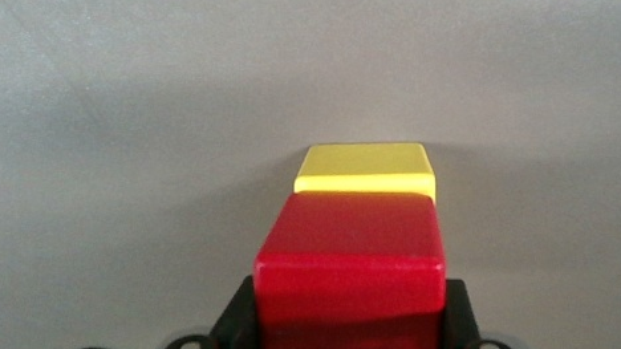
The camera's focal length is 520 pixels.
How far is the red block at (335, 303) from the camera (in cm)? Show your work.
True size ~ 4.9 cm
Opposite edges: (256, 302), (443, 306)
Size in pixels = sqrt((443 - 256)**2 + (306 - 302)**2) = 187 px
Depth = focal length * true size / size in pixels = 520 * 4.9 / 187 = 13.6 cm
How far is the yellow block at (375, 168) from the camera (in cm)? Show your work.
True size ~ 5.0 cm
Opposite edges: (302, 164), (432, 172)
Size in pixels = sqrt((432 - 302)**2 + (172 - 164)**2) = 130 px
Depth = focal length * true size / size in pixels = 520 * 5.0 / 130 = 20.0 cm
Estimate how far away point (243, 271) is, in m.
0.242
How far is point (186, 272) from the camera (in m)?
0.242
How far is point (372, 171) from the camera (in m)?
0.187
